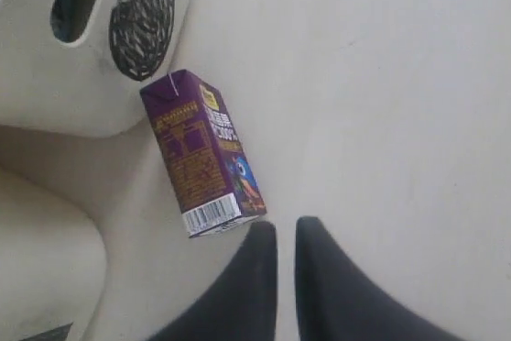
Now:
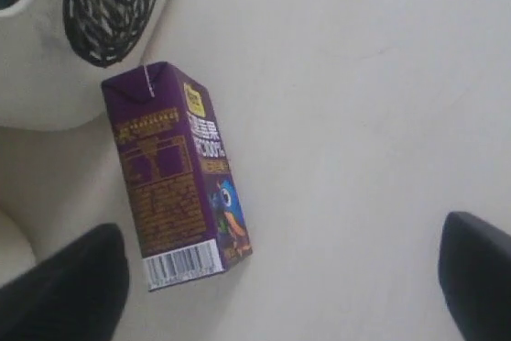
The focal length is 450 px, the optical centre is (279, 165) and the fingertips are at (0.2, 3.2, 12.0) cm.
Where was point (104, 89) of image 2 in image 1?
[142, 95]
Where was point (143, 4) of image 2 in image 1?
[164, 31]
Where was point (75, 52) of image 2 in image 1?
[119, 70]
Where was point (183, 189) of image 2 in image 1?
[206, 159]
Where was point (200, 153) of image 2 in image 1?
[216, 135]
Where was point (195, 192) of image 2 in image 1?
[215, 161]
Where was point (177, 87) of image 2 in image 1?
[194, 87]
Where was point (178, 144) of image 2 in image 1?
[199, 127]
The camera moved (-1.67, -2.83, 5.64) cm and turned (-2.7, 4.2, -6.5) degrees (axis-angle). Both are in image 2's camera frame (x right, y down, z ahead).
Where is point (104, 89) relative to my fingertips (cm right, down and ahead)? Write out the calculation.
Match in image 1: (142, 95)
Lens distortion: small
Without the rotation = (142, 95) rotated by (2.7, -4.2, 6.5) degrees = (114, 54)
Shift in y = 54 − 89 = -35 px
Pixels from centre = 54 − 165 = -111 px
Depth = (focal length × move down − pixels from centre × move ahead) / shift = (450 × (-2.83) − (-111) × 5.64) / (-35) = (-1273.5 − (-626.04)) / (-35) = -647.46 / (-35) = 18.5 cm
Right of the camera = (x − centre x) × depth / focal length = (104 − 279) × 18.5 / 450 = -7.2 cm
Down from the camera = (y − centre y) × depth / focal length = (89 − 165) × 18.5 / 450 = -3.1 cm
Offset = (right, down, depth) − fingertips = (-7.2, -3.1, 18.5) − (0.2, 3.2, 12.0) = (-7.4, -6.3, 6.5) cm
Between the fingers? no
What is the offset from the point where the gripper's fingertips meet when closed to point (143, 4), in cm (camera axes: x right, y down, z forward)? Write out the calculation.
Match in image 1: (164, 31)
Lens distortion: small
Without the rotation = (164, 31) rotated by (2.7, -4.2, 6.5) degrees = (144, -10)
Shift in y = -10 − 4 = -14 px
Pixels from centre = -10 − 165 = -175 px
Depth = (focal length × move down − pixels from centre × move ahead) / shift = (450 × (-2.83) − (-175) × 5.64) / (-14) = (-1273.5 − (-987)) / (-14) = -286.5 / (-14) = 20.5 cm
Right of the camera = (x − centre x) × depth / focal length = (143 − 279) × 20.5 / 450 = -6.2 cm
Down from the camera = (y − centre y) × depth / focal length = (4 − 165) × 20.5 / 450 = -7.3 cm
Offset = (right, down, depth) − fingertips = (-6.2, -7.3, 20.5) − (0.2, 3.2, 12.0) = (-6.4, -10.5, 8.5) cm
Between the fingers? no
